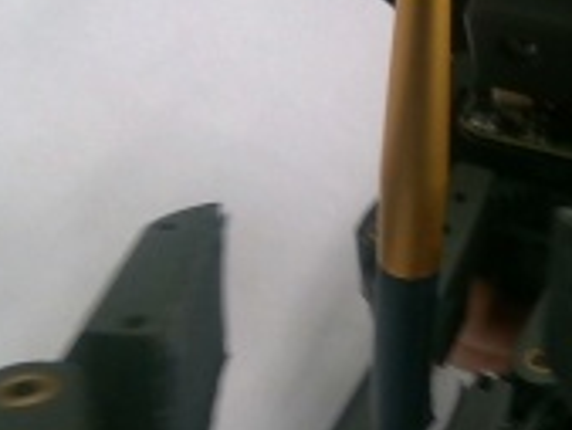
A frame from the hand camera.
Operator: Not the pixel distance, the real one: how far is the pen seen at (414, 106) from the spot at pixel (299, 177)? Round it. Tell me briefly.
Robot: Roughly 9 in in a straight line.
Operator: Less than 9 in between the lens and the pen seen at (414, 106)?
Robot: Yes.
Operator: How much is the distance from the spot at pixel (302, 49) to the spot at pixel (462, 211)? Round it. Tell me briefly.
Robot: approx 10 in
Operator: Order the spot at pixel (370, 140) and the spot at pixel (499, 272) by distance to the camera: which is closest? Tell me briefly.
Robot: Going with the spot at pixel (499, 272).
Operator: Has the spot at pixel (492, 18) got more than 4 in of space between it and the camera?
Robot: Yes.
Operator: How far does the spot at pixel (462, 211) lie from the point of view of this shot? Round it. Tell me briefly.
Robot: Depth: 7 in.
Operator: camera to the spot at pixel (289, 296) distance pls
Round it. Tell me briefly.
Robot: About 11 in from the camera.
